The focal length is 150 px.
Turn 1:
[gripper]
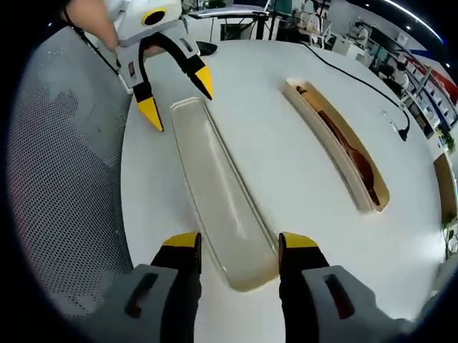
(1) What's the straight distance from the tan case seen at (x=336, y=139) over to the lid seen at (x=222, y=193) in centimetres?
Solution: 14.9
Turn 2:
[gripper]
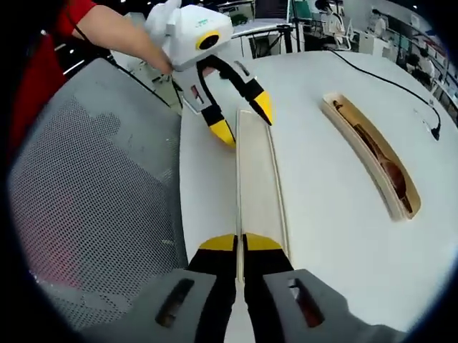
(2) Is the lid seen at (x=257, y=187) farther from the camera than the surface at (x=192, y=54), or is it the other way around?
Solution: lid seen at (x=257, y=187)
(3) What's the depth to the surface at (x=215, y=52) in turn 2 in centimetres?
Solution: 14.2
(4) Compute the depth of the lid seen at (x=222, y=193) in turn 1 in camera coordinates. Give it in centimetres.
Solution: 14.5
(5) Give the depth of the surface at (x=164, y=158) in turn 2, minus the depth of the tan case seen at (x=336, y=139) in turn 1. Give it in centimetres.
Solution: 11.6
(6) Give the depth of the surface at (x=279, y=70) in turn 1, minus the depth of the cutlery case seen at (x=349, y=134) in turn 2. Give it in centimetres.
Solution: 10.1
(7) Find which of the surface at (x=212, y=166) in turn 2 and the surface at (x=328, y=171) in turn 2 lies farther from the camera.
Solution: surface at (x=212, y=166) in turn 2
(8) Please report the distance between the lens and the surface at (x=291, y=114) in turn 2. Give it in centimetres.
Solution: 24.0
